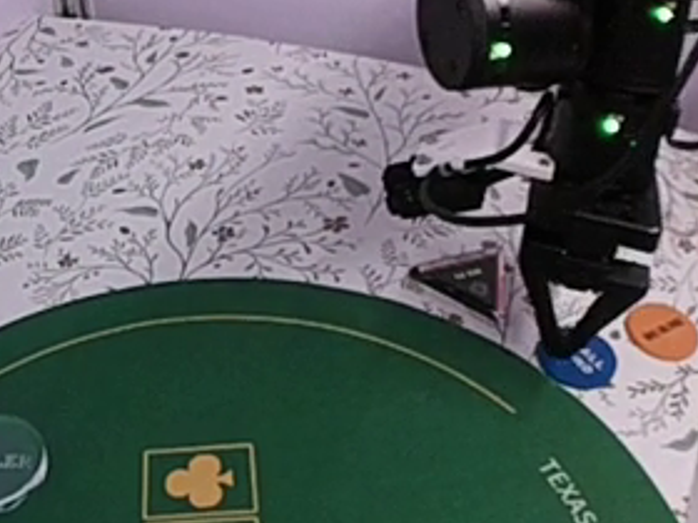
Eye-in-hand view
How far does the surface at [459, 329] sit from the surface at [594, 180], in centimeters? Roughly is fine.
14 cm

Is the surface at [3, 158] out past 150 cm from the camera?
no

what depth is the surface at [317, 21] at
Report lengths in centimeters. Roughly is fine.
86 cm

